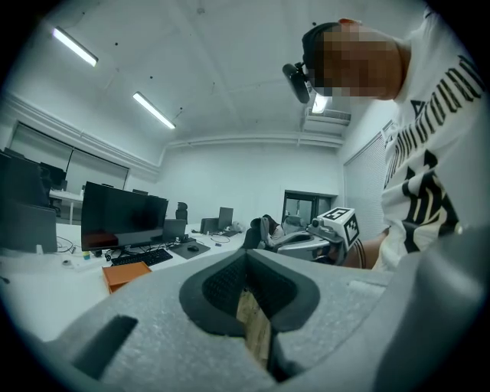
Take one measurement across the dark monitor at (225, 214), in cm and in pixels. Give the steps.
Actual size: about 39.6 cm
Edge pixels: (224, 228), (226, 207)
Size in pixels = sqrt((226 - 224)^2 + (228 - 207)^2) = 21 px
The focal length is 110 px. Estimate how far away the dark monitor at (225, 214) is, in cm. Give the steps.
Depth = focal length * actual size / size in pixels = 110 * 39.6 / 21 = 207.4 cm
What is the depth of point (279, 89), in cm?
176.9
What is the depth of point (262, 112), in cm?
244.1
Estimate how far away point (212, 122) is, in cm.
289.9
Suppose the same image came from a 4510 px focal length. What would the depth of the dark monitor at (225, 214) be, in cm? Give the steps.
Depth = focal length * actual size / size in pixels = 4510 * 39.6 / 21 = 8504.6 cm
